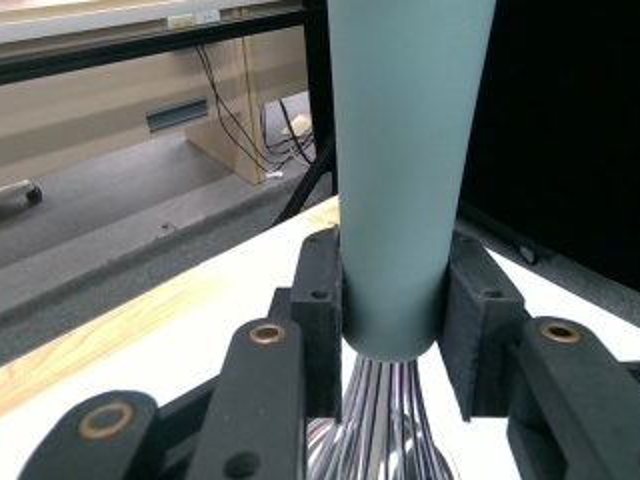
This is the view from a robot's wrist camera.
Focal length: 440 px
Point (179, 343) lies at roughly 17 in from the camera.
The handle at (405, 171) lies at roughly 3 in from the camera.
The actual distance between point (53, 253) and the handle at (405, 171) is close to 68 in.
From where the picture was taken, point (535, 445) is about 3 in away.
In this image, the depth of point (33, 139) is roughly 49 in.
